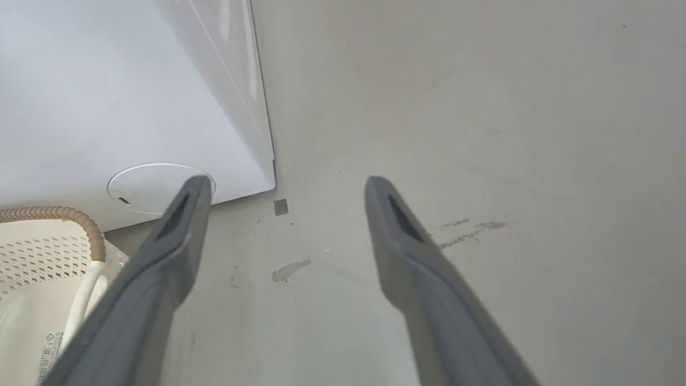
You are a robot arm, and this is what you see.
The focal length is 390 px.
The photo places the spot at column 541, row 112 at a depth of 48.8 cm.
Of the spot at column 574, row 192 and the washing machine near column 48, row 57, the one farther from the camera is the spot at column 574, row 192.
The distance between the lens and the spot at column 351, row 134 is 51.0 cm.
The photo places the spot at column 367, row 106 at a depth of 52.5 cm.
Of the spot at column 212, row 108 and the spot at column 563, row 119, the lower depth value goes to the spot at column 212, row 108.
